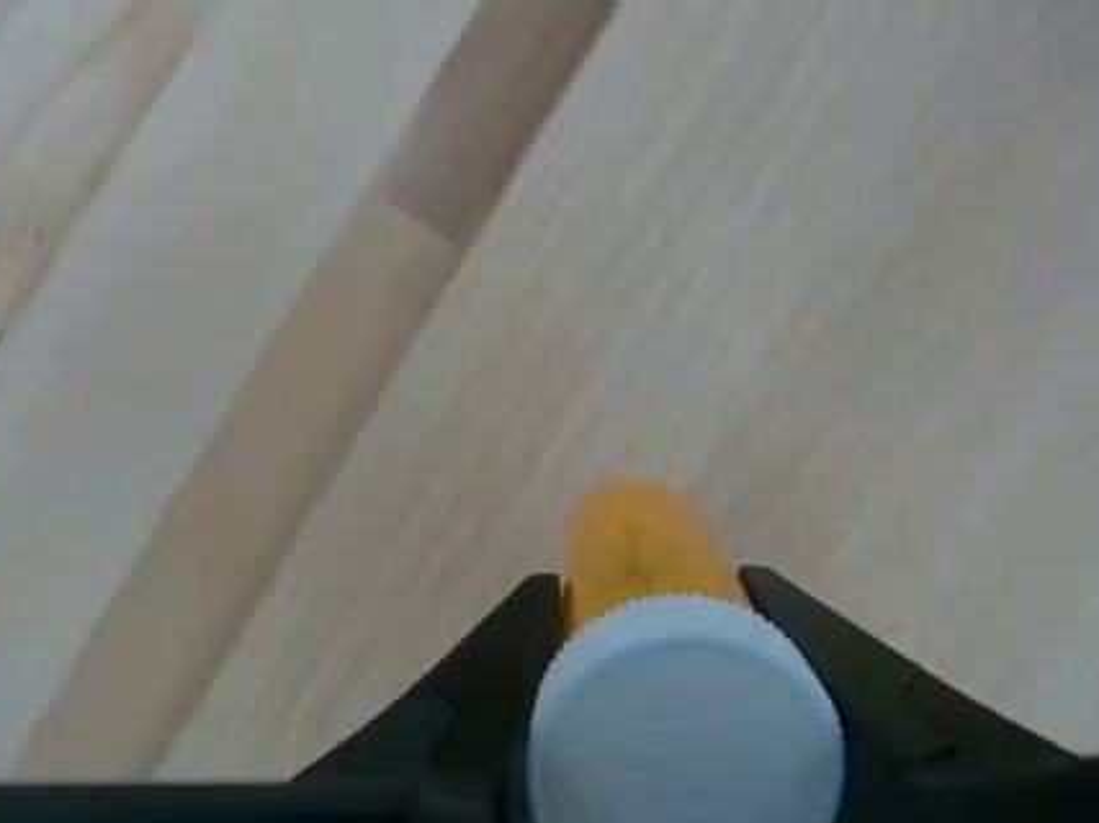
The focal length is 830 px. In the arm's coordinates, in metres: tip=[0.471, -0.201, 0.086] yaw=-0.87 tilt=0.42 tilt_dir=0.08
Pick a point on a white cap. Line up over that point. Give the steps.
White cap: pixel (685, 747)
Spot straight below the gripper: (561, 569)
Error right in the picture ≈ -0.011 m (as if seen from straight overhead; perspective puts the point's pixel right of the landing spot)
Error up in the picture ≈ -0.002 m
Picture right, in the arm's axes = (cos(yaw), sin(yaw)) = (cos(-0.87), sin(-0.87)) = (0.645, -0.764)
Picture up, in the arm's axes = (-sin(yaw), cos(yaw)) = (0.764, 0.645)
Move = error right × picture right + error up × picture up = -0.011 × (0.645, -0.764) + (-0.002) × (0.764, 0.645) = (-0.009, 0.007) m
New position = tip + move = (0.471, -0.201) + (-0.009, 0.007) = (0.462, -0.194) m
Length of the move = √((-0.009)² + 0.007²) = 0.011 m
Lined up before moving (within 0.02 m)? 0.011 < 0.02, so yes
